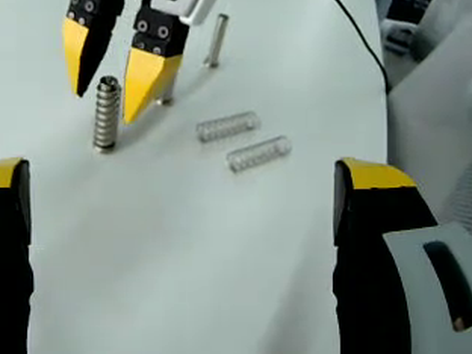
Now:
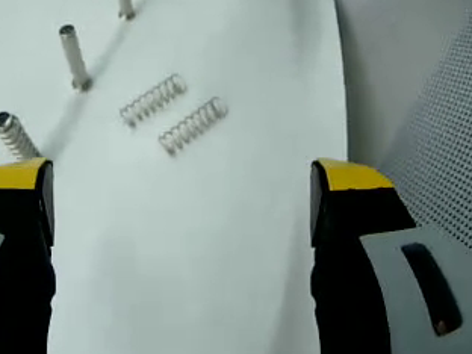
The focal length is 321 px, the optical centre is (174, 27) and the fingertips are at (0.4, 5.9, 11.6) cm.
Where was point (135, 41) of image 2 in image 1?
[217, 84]
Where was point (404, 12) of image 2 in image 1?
[445, 109]
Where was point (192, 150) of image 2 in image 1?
[253, 175]
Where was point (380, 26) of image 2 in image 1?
[422, 120]
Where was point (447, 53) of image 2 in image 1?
out of view
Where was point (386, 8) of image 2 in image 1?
[431, 109]
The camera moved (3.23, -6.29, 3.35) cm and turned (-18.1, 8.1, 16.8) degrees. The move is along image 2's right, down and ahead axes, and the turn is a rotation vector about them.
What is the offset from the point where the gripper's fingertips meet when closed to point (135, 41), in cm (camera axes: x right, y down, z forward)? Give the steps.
In image 1: (217, 84)
Lens distortion: small
With the camera's turn undone = (217, 84) rotated by (18.1, -8.1, -16.8) degrees = (171, -25)
Disparity in y = -25 - 41 = -66 px
Pixels from centre = -25 - 27 = -52 px
Depth = (focal length × move down - pixels from centre × move ahead) / disparity = (321 × (-6.29) - (-52) × 3.35) / (-66) = (-2019.09 - (-174.2)) / (-66) = -1844.89 / (-66) = 28.0 cm
Right of the camera = (x - centre x) × depth / focal length = (135 - 174) × 28.0 / 321 = -3.4 cm
Down from the camera = (y - centre y) × depth / focal length = (41 - 27) × 28.0 / 321 = 1.2 cm
From the fingertips = (right, down, depth) - fingertips = (-3.4, 1.2, 28.0) - (0.4, 5.9, 11.6) = (-3.8, -4.7, 16.4) cm
Would closing now pinch that exact spot? no
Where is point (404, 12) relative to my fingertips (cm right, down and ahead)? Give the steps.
In image 1: (445, 109)
Lens distortion: large, but it has little effect on this depth
With the camera's turn undone = (445, 109) rotated by (18.1, -8.1, -16.8) degrees = (374, -63)
Disparity in y = -63 - 12 = -75 px
Pixels from centre = -63 - 27 = -90 px
Depth = (focal length × move down - pixels from centre × move ahead) / disparity = (321 × (-6.29) - (-90) × 3.35) / (-75) = (-2019.09 - (-301.5)) / (-75) = -1717.59 / (-75) = 22.9 cm
Right of the camera ≈ 20.2 cm
Down from the camera ≈ -1.3 cm
From the fingertips = (right, down, depth) - fingertips = (20.2, -1.3, 22.9) - (0.4, 5.9, 11.6) = (19.8, -7.2, 11.3) cm
Would closing now pinch that exact spot? no
